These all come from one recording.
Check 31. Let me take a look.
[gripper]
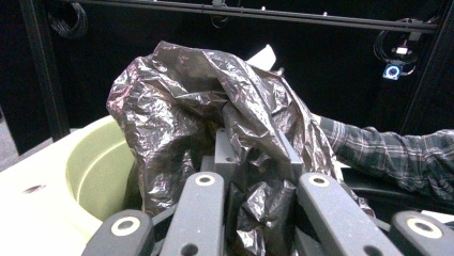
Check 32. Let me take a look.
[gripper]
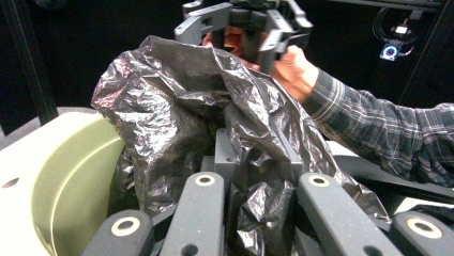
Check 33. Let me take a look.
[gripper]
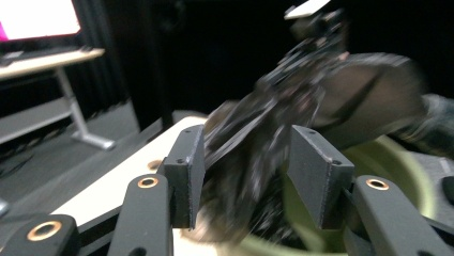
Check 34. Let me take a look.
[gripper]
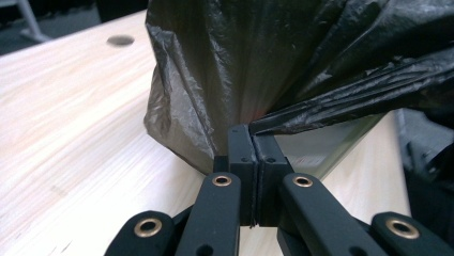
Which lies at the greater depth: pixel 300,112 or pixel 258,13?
pixel 258,13

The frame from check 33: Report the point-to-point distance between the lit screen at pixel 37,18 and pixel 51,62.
0.36 m

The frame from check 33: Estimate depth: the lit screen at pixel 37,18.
1.45 m

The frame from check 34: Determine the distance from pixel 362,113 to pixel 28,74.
0.44 m

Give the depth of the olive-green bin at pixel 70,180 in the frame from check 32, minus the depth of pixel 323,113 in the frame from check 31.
-1.19 m

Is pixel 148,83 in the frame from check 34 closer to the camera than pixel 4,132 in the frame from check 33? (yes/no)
yes

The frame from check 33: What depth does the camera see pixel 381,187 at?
0.07 m

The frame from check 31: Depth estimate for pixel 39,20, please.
1.26 m

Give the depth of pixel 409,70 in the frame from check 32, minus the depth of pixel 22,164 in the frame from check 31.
0.66 m

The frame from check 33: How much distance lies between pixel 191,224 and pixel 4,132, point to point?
2.21 m

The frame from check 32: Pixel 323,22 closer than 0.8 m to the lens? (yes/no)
no

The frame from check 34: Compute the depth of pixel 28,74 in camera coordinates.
0.34 m

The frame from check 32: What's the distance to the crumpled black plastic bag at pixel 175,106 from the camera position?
0.12 m

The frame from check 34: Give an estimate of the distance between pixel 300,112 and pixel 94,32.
0.52 m

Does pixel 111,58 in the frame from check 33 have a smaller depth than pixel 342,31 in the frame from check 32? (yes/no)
no

